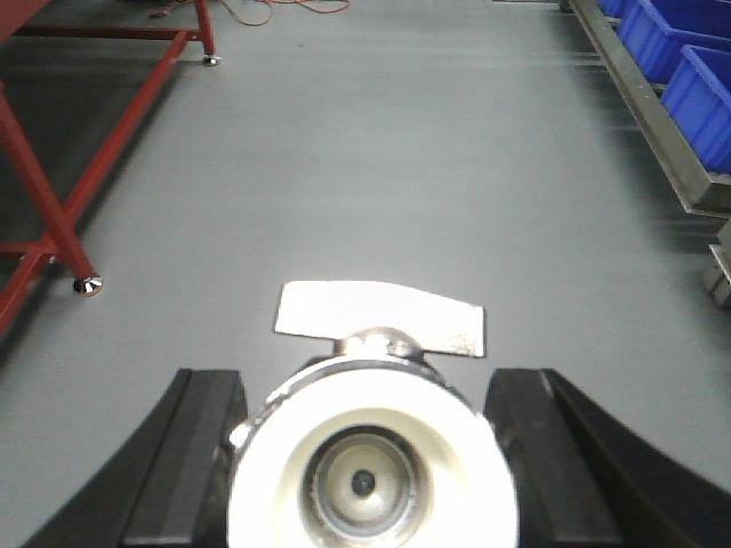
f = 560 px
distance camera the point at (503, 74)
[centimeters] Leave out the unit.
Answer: 237.8
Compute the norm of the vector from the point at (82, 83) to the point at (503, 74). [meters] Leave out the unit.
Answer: 1.705
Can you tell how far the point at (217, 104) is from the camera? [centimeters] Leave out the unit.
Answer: 221.1
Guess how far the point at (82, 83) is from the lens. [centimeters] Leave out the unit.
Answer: 229.2
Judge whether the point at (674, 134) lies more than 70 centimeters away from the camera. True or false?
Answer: true
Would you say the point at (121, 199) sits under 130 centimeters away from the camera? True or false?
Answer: false
